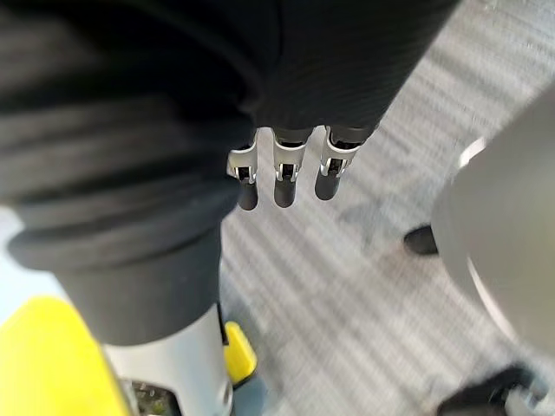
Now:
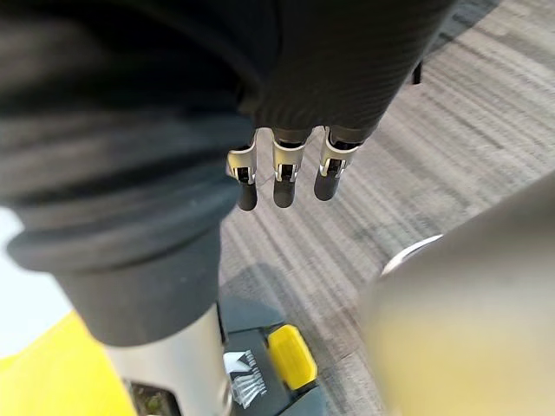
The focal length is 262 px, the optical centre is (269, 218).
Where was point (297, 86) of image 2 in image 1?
on the gripper
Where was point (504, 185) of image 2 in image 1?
[416, 191]
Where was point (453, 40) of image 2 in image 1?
hidden
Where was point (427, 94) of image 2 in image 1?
hidden
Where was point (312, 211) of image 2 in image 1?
[255, 220]
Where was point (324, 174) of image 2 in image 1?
on the gripper
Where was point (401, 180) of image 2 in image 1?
hidden
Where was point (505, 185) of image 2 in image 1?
[417, 191]
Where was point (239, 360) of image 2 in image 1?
hidden
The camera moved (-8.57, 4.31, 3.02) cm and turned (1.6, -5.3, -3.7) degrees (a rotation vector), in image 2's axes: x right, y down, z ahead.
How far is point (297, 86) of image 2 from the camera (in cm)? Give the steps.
Same point in image 1: it moves with the camera, so can't triangulate
Depth ≈ 6.5 cm
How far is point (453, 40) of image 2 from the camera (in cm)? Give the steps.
Same point in image 1: hidden, so can't triangulate
Depth ≈ 62.5 cm
